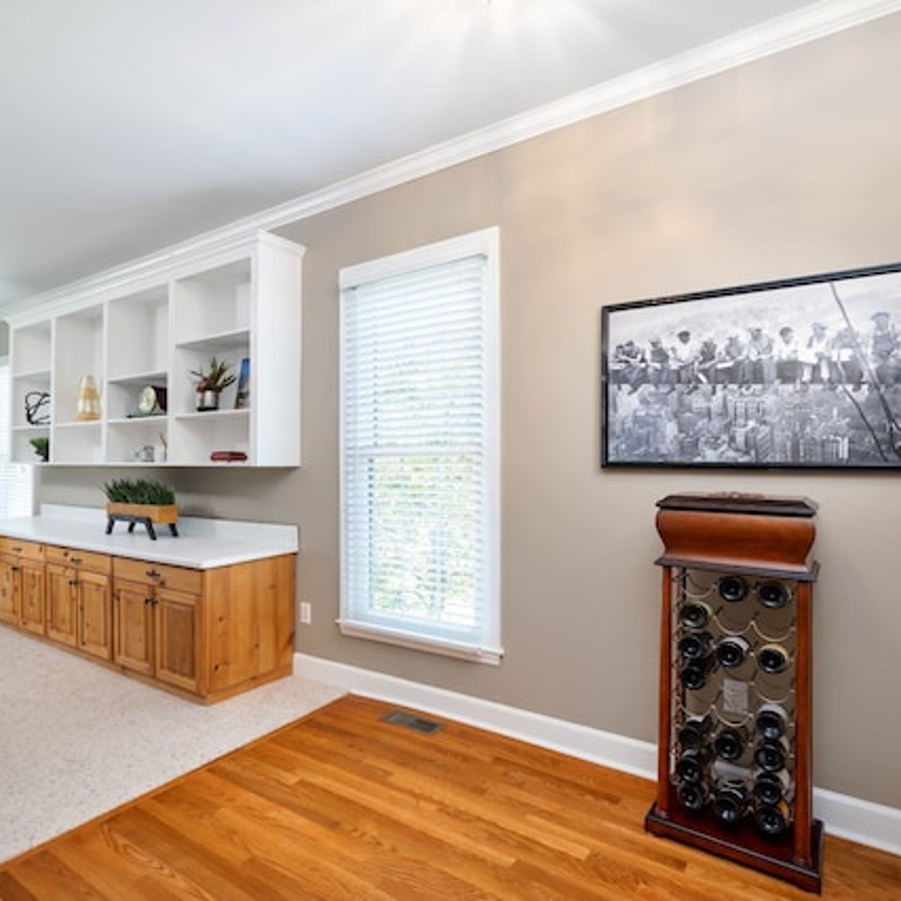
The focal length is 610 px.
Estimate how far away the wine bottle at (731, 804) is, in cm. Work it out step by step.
Endpoints: (731, 783), (731, 826)
Physical size ≈ 13.7 cm
Size in pixels = 826 − 783 = 43 px
Distance = focal length × physical size / size in pixels = 610 × 13.7 / 43 = 194.3 cm
